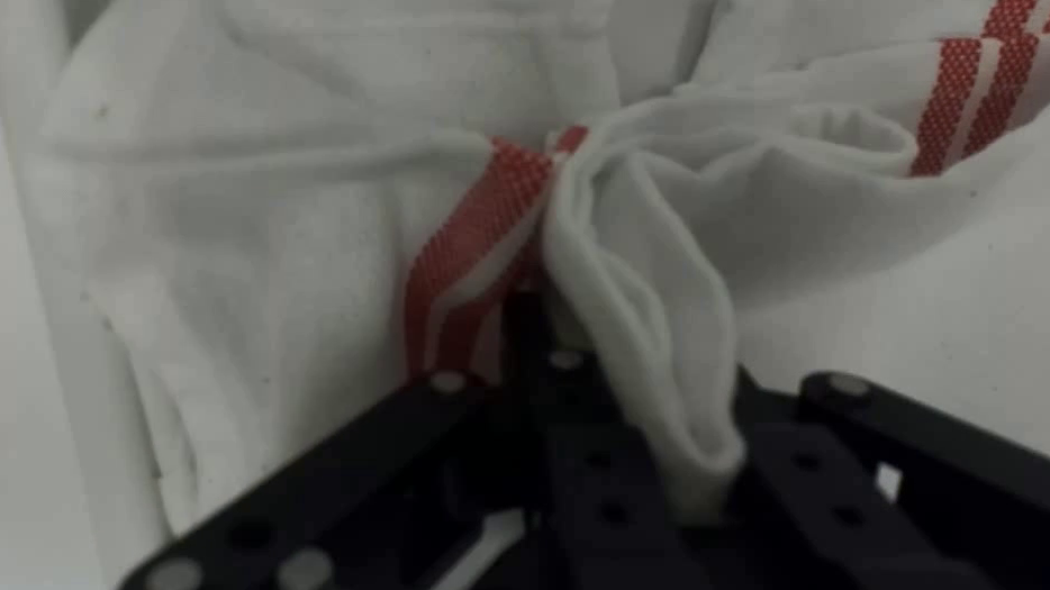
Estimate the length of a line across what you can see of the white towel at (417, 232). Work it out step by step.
Physical size ≈ 19.0 cm
Endpoints: (59, 247), (997, 210)
Apparent size = sqrt((997 - 59)^2 + (247 - 210)^2) = 939 px
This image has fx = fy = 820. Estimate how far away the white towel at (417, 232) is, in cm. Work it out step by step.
Depth = focal length * physical size / apparent size = 820 * 19.0 / 939 = 16.6 cm
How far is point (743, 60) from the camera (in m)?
0.164
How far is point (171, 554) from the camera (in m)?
0.086
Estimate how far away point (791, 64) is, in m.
0.166
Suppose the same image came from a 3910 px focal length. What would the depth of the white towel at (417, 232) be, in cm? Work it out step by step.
Depth = focal length * physical size / apparent size = 3910 * 19.0 / 939 = 79.1 cm
